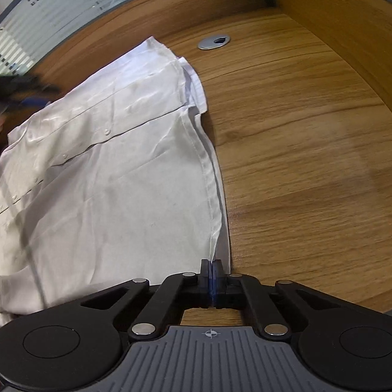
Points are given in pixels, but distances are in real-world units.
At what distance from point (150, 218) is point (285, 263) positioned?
0.129 meters

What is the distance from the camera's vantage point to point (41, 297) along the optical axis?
8.68 inches

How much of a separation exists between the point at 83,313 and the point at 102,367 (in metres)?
0.027

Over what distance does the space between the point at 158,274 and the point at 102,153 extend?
19.3 centimetres

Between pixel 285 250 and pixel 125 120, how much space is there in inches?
10.77

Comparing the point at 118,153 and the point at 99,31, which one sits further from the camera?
the point at 99,31

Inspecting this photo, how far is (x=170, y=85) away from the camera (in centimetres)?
30.9

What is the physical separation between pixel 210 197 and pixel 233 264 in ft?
0.203

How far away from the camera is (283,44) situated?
0.282 m

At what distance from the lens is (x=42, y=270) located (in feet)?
0.806

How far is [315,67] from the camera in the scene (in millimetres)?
238

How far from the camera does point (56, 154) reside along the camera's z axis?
357mm

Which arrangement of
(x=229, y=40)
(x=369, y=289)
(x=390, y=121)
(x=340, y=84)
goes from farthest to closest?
(x=229, y=40) > (x=340, y=84) > (x=390, y=121) > (x=369, y=289)

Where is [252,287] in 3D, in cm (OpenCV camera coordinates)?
(2.3, 3.8, 8.6)

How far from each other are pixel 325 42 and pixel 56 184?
0.484 m

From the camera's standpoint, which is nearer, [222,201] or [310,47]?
[222,201]

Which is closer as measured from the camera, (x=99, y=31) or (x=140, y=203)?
(x=140, y=203)

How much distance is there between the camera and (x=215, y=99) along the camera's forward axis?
0.868 ft

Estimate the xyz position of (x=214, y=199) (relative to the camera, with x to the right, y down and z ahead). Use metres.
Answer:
(0.016, 0.003, 0.199)

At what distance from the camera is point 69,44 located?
1.373 feet

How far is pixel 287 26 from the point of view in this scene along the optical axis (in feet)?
1.018

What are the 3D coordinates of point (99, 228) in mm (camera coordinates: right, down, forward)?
(-108, 35, 234)

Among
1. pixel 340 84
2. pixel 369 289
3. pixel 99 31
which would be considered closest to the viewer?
pixel 369 289
